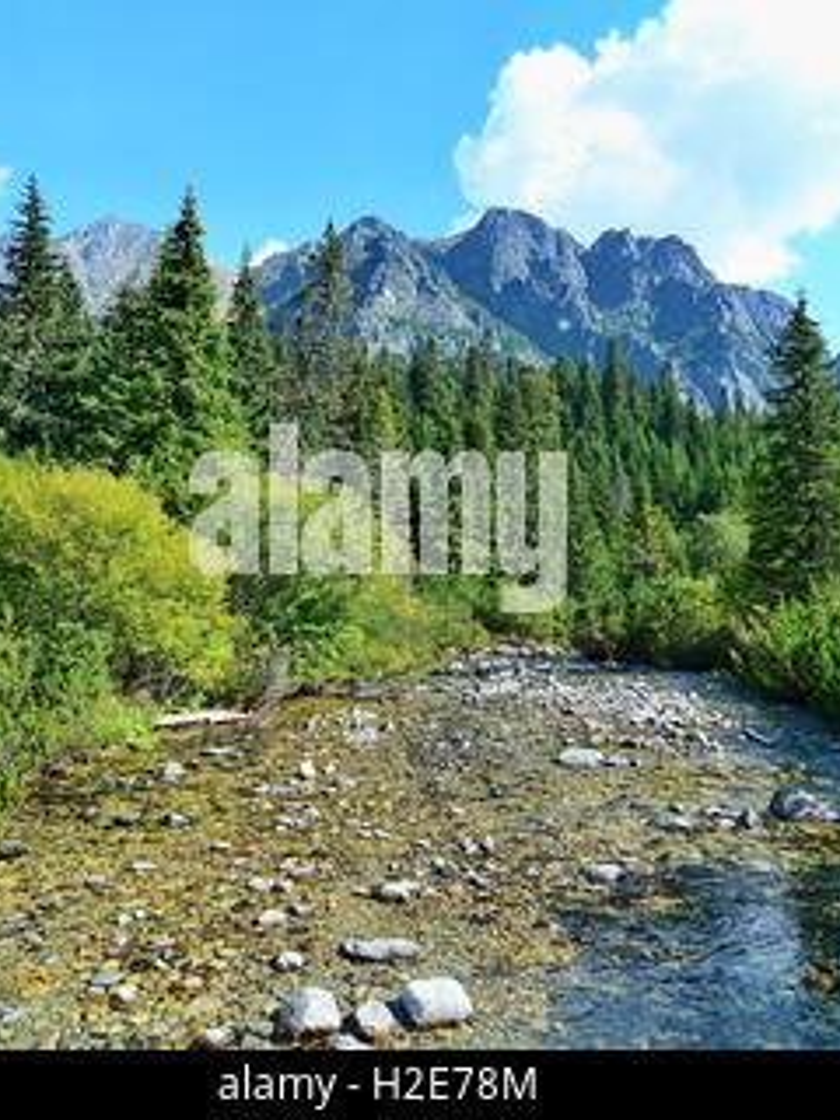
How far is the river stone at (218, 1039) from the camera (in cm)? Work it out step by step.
Opposite edges: (190, 1042), (239, 1038)
Real span ≈ 35.5 cm
Span in pixels = √((239 - 190)² + (1042 - 1038)²) = 49 px
Focal length ≈ 1030 px
Distance = focal length · real span / span in pixels = 1030 · 35.5 / 49 = 746.2 cm
